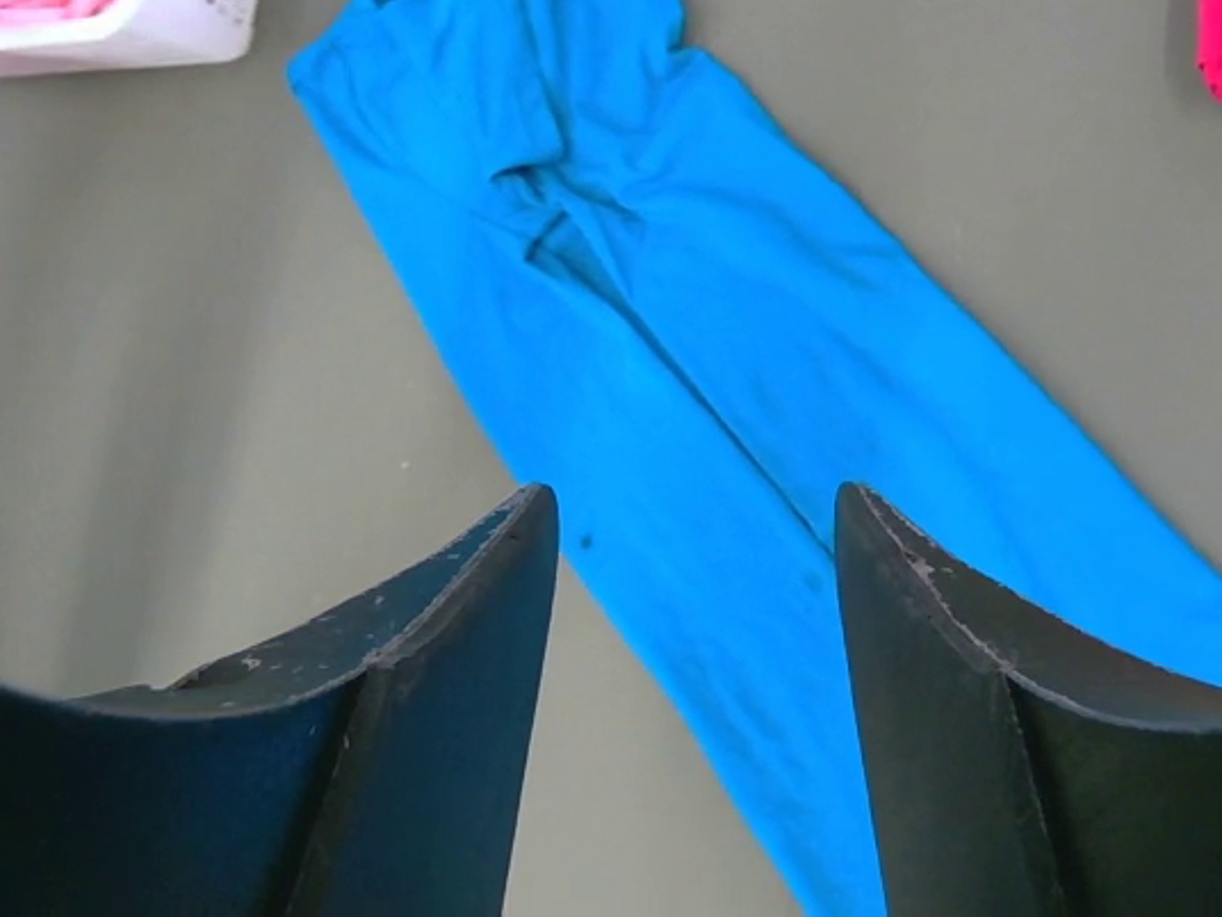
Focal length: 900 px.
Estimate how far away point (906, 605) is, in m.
0.10
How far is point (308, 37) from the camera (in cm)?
57.5
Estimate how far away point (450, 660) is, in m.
0.09
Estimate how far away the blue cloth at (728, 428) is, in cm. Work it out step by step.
Physical span: about 22.2 cm
Edges: (571, 560), (917, 270)
Span in pixels = sqrt((917 - 571)^2 + (560 - 270)^2) = 451 px
Depth = focal length * physical span / span in pixels = 900 * 22.2 / 451 = 44.3 cm
